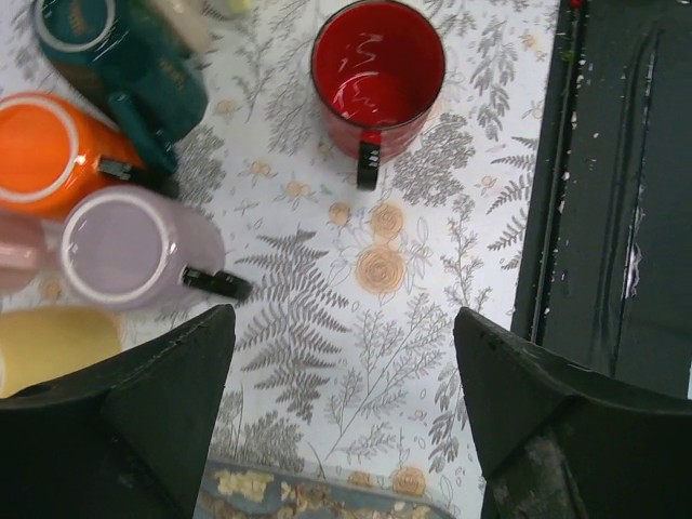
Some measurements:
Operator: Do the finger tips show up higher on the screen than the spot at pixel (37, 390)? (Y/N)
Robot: Y.
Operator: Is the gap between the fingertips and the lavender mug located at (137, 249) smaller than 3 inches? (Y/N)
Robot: N
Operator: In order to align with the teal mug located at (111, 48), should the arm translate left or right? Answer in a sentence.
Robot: With respect to the fingers, the teal mug located at (111, 48) is located on the left.
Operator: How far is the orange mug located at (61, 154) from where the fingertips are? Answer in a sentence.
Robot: Measured from the fingertips, the orange mug located at (61, 154) is 9.5 inches away.
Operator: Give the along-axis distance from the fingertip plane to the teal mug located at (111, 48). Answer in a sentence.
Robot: To be level with the teal mug located at (111, 48), the gripper must still advance 7.1 inches.
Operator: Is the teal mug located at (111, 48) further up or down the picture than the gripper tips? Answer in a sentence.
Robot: In the picture, the teal mug located at (111, 48) appears further up.
